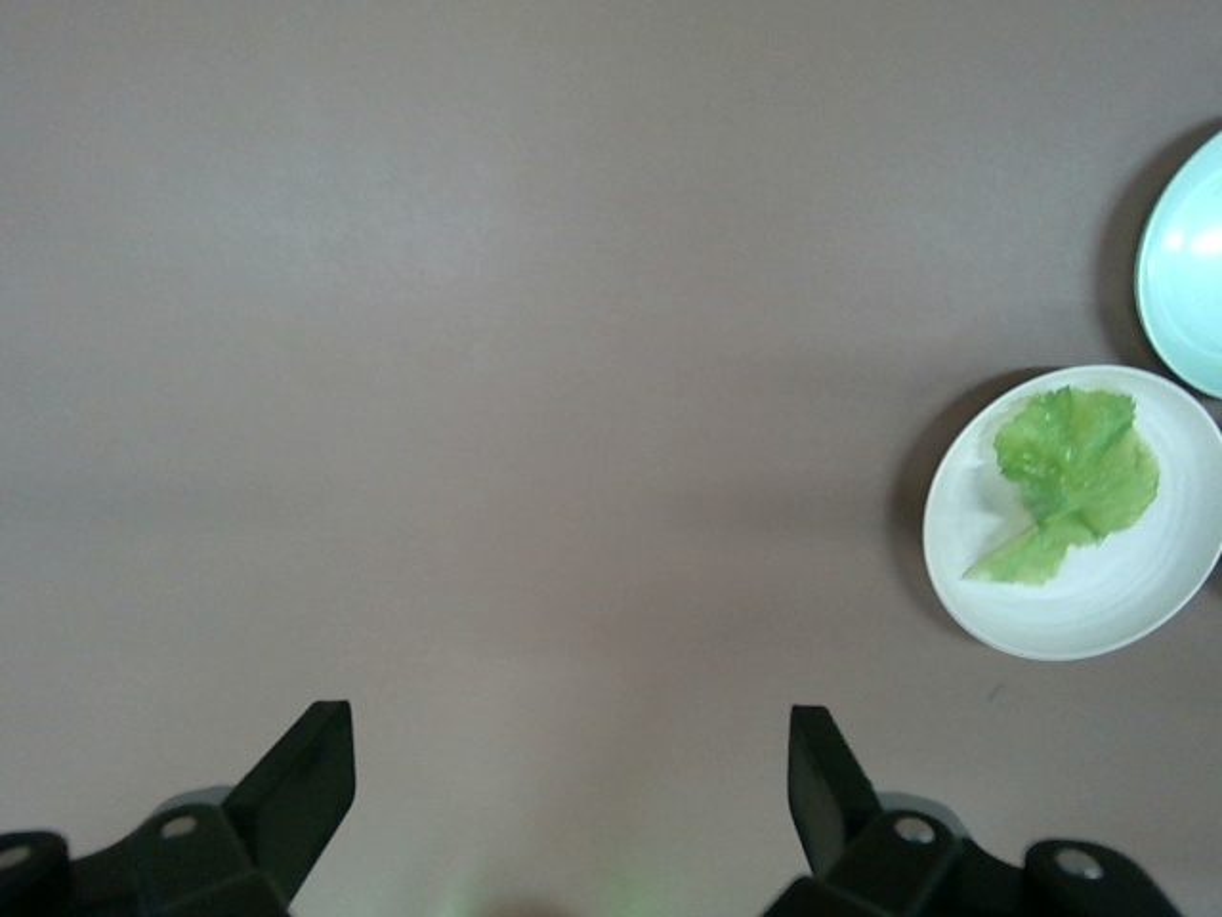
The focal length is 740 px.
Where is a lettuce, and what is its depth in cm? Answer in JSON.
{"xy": [1083, 469], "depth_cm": 53.7}
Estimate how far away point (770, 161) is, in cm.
51.2
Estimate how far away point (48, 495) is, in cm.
56.7
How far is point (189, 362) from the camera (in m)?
0.544
